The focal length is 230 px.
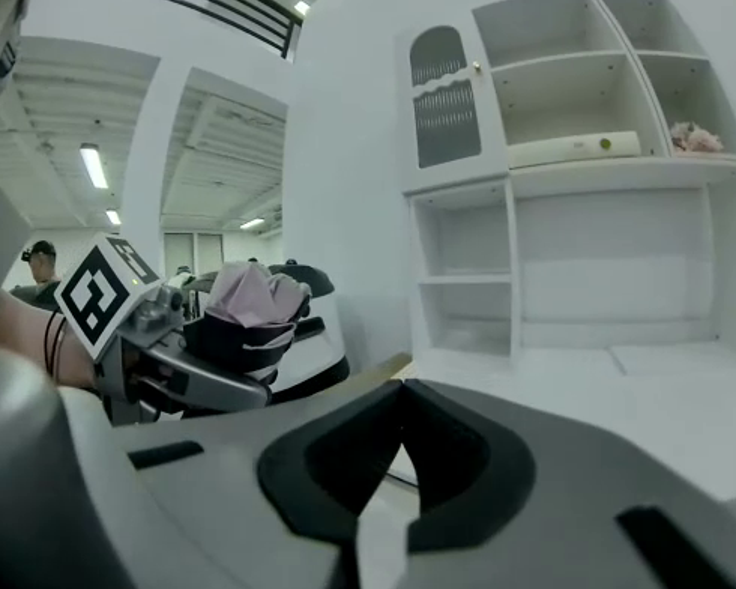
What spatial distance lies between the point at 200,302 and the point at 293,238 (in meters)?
0.773

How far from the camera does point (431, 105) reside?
0.484 meters

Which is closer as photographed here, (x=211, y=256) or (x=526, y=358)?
(x=526, y=358)

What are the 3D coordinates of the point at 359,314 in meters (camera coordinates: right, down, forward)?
(-0.041, 0.098, 1.107)

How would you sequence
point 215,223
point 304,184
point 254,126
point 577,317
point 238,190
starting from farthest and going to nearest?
1. point 215,223
2. point 238,190
3. point 254,126
4. point 304,184
5. point 577,317

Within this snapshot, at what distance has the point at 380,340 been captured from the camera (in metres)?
1.046

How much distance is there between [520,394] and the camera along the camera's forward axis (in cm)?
41.0

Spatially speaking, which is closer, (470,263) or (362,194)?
(470,263)

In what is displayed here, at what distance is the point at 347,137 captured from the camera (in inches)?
39.23

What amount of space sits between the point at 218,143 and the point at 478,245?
2722 millimetres

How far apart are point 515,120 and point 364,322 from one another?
103.2 cm

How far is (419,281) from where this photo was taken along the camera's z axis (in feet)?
2.011

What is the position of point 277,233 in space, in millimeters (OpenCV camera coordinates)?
(-2015, -1297, 4788)

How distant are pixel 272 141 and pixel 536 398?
285.6 centimetres

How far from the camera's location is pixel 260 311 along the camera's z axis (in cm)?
18.9

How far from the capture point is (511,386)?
44.2 centimetres

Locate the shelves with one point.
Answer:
[579,86]

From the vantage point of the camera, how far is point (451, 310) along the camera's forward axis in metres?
0.795
